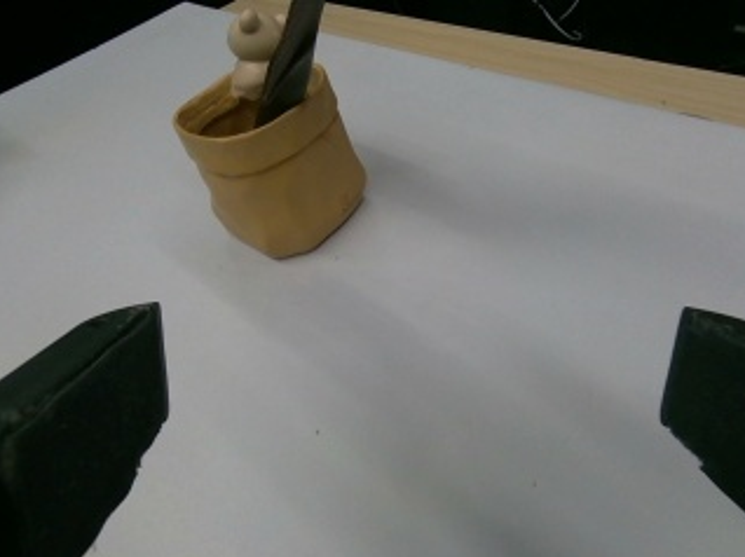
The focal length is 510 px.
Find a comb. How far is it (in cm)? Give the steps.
Position in the image: (291, 54)
Edges: (272, 57), (311, 67)
Size in the image = √((311 − 272)² + (67 − 57)²) = 40 px
True size ≈ 1.7 cm
Distance = focal length × true size / size in the image = 510 × 1.7 / 40 = 21.7 cm
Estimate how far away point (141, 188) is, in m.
0.349
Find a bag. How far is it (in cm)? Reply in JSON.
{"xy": [272, 164], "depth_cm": 23.0}
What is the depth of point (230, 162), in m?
0.225
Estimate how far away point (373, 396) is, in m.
0.210
